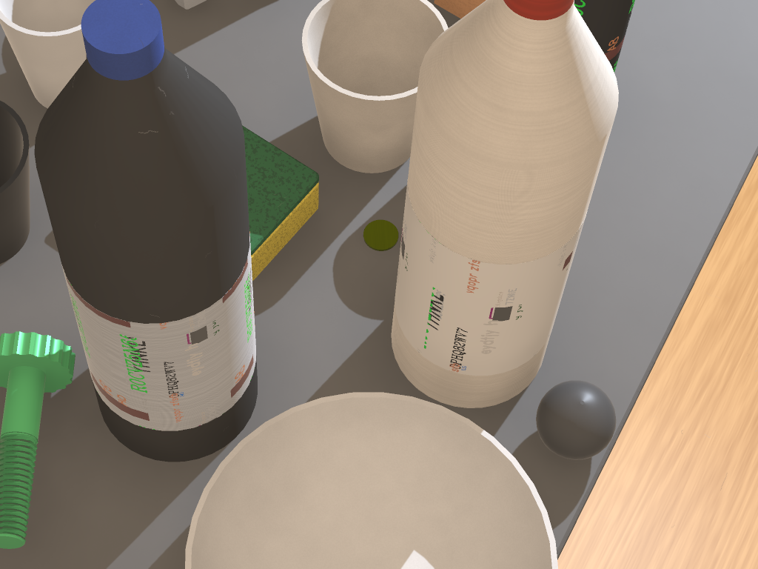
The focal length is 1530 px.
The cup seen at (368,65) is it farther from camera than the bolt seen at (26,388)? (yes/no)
yes
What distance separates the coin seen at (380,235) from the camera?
89.9 centimetres
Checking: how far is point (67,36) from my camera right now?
86.0 centimetres
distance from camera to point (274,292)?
87.9 centimetres
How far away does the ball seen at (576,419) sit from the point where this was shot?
80.2 centimetres
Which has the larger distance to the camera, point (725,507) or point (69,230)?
point (725,507)
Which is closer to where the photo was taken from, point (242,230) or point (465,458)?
point (242,230)
